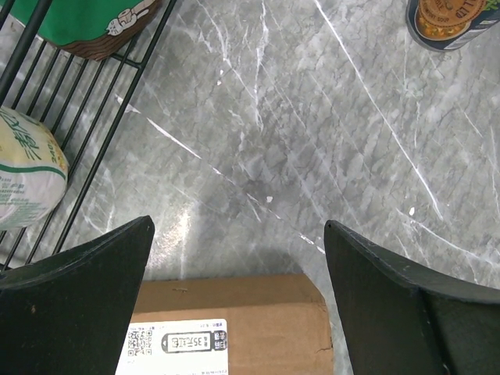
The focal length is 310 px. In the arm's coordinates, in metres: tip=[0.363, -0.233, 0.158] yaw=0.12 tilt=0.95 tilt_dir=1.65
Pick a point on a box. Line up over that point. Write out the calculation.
Box: pixel (264, 324)
Spot straight below the gripper: (236, 218)
Gap right in the image ≈ 0.021 m
Gap up in the image ≈ -0.071 m
Image right, in the arm's axes = (cos(yaw), sin(yaw)) = (cos(0.12), sin(0.12)) = (0.993, 0.120)
Image up, in the arm's axes = (-sin(yaw), cos(yaw)) = (-0.120, 0.993)
Move = gap right · image right + gap up · image up = 0.021 · (0.993, 0.120) + (-0.071) · (-0.120, 0.993) = (0.029, -0.068) m
Goal = tip + move = (0.363, -0.233) + (0.029, -0.068) = (0.392, -0.301) m
Distance to move = √(0.029² + (-0.068)²) = 0.074 m
Already lined up (within 0.02 m)? 0.074 ≥ 0.02, so no
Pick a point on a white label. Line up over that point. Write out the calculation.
White label: pixel (183, 347)
Spot straight below the gripper: (236, 218)
Gap right in the image ≈ -0.036 m
Gap up in the image ≈ -0.086 m
Image right, in the arm's axes = (cos(yaw), sin(yaw)) = (cos(0.12), sin(0.12)) = (0.993, 0.120)
Image up, in the arm's axes = (-sin(yaw), cos(yaw)) = (-0.120, 0.993)
Move = gap right · image right + gap up · image up = -0.036 · (0.993, 0.120) + (-0.086) · (-0.120, 0.993) = (-0.025, -0.090) m
Goal = tip + move = (0.363, -0.233) + (-0.025, -0.090) = (0.338, -0.323) m
Distance to move = √((-0.025)² + (-0.090)²) = 0.093 m
Already lined up (within 0.02 m)? 0.093 ≥ 0.02, so no
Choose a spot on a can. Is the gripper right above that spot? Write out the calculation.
Can: pixel (441, 25)
Spot straight below the gripper: (236, 218)
Gap right in the image ≈ 0.181 m
Gap up in the image ≈ 0.175 m
Image right, in the arm's axes = (cos(yaw), sin(yaw)) = (cos(0.12), sin(0.12)) = (0.993, 0.120)
Image up, in the arm's axes = (-sin(yaw), cos(yaw)) = (-0.120, 0.993)
Move = gap right · image right + gap up · image up = 0.181 · (0.993, 0.120) + 0.175 · (-0.120, 0.993) = (0.159, 0.195) m
Goal = tip + move = (0.363, -0.233) + (0.159, 0.195) = (0.522, -0.038) m
Distance to move = √(0.159² + 0.195²) = 0.252 m
Lined up (within 0.02 m)? 0.252 ≥ 0.02, so no
